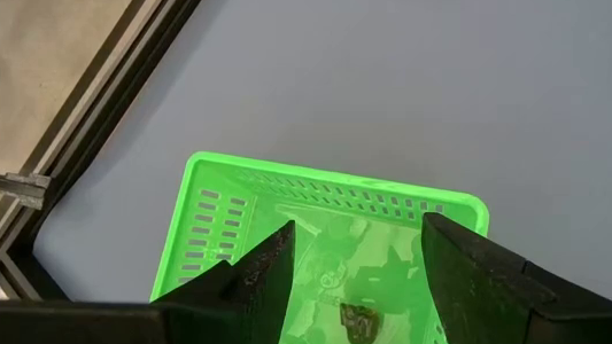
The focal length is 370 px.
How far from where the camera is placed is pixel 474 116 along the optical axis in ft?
0.706

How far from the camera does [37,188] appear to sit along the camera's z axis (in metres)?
0.295

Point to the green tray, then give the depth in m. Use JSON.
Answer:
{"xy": [204, 227], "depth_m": 0.216}

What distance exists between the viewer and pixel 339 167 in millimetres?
236

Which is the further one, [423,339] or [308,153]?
[308,153]

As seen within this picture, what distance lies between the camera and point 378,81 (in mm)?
240

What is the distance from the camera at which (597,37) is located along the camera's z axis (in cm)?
20.2

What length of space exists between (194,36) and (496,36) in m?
0.222

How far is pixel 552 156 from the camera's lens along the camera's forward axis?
0.197 m

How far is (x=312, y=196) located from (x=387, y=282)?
6.5cm

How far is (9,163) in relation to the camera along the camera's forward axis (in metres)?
1.479

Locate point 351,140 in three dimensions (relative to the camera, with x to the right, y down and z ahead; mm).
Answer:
(29, -20, 237)

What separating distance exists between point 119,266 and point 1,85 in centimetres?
180.9

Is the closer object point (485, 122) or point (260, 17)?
point (485, 122)

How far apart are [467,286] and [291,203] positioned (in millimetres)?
168

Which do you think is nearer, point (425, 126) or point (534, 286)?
point (534, 286)

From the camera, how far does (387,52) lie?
0.242m

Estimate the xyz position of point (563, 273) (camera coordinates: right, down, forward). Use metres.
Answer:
(0.131, 0.052, 0.185)
